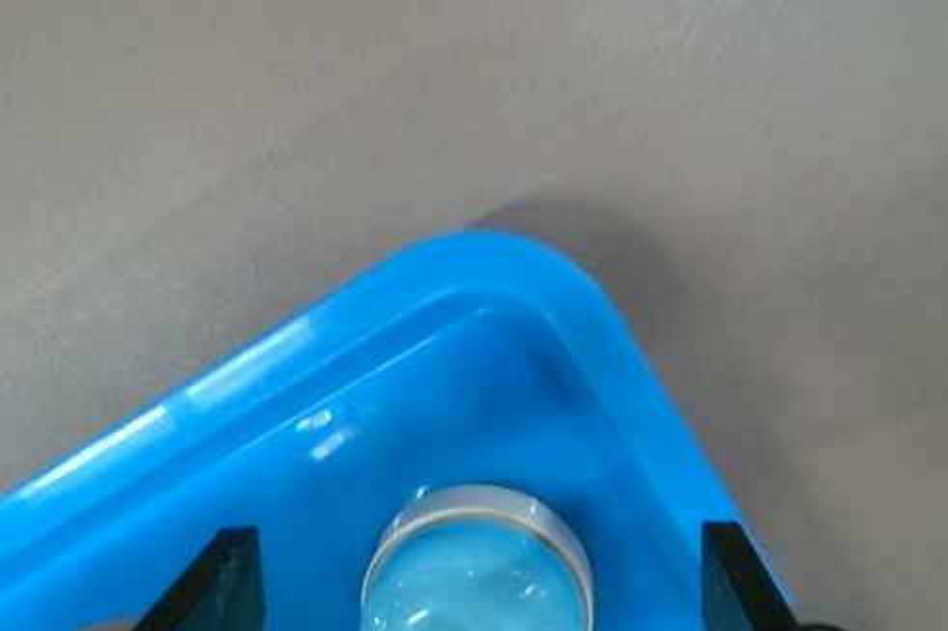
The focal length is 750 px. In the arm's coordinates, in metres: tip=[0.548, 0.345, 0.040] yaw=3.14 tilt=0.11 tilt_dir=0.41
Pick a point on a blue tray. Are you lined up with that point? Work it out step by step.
Blue tray: pixel (472, 359)
Where the gripper would land: (504, 457)
Offset right in the image: about -0.008 m
Offset up in the image: about 0.028 m
Image right, in the arm's axes = (cos(yaw), sin(yaw)) = (cos(3.14), sin(3.14)) = (-1.000, 0.002)
Image up, in the arm's axes = (-sin(yaw), cos(yaw)) = (-0.002, -1.000)
Move = offset right * image right + offset up * image up = -0.008 * (-1.000, 0.002) + 0.028 * (-0.002, -1.000) = (0.008, -0.028) m
Target = tip + move = (0.548, 0.345) + (0.008, -0.028) = (0.556, 0.317) m
Distance to move = sqrt(0.008^2 + (-0.028)^2) = 0.029 m
Lined up (within 0.02 m)? 0.029 >= 0.02, so no
